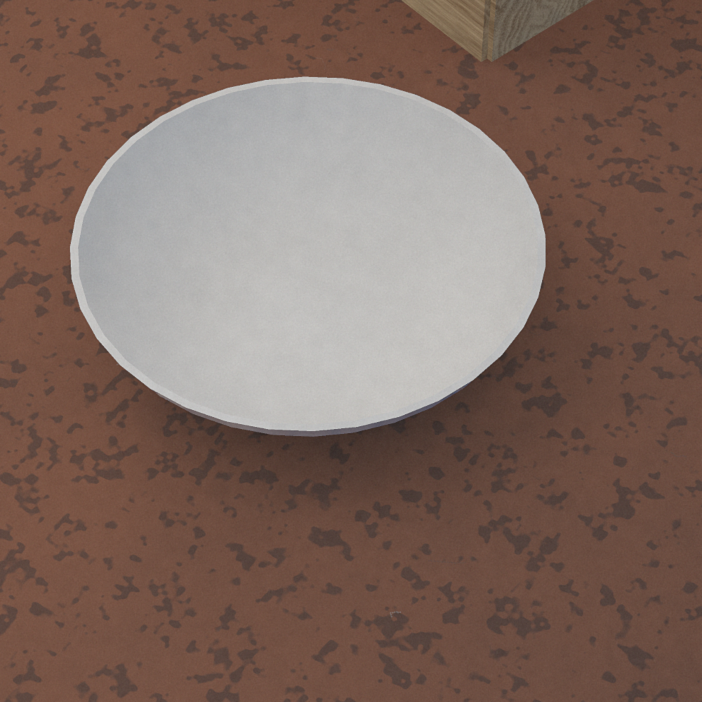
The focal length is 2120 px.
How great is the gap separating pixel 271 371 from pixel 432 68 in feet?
0.610

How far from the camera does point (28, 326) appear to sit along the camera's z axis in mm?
841

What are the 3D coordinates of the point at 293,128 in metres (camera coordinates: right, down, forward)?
(-0.024, -0.092, 0.874)

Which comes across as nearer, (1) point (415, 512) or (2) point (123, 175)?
(1) point (415, 512)

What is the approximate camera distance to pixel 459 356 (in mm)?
810

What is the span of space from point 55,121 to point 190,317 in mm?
131

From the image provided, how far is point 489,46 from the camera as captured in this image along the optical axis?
3.055 feet

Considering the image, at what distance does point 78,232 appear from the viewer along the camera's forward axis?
2.676ft

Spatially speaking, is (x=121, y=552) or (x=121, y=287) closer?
(x=121, y=552)

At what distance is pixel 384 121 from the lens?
2.850ft

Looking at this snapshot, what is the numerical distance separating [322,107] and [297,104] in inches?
0.41

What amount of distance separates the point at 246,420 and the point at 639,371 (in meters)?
0.165

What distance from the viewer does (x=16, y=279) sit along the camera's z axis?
0.856 metres

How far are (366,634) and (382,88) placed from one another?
0.237m

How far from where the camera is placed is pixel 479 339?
2.657ft

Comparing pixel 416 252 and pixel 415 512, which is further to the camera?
pixel 416 252

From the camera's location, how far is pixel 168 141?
2.812 ft

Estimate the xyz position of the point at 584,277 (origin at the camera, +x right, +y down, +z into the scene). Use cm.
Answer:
(9.4, -3.0, 85.6)

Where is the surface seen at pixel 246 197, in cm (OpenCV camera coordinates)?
(-4.3, -6.3, 87.1)

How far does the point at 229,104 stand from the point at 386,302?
0.346 ft

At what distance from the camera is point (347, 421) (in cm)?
75.8
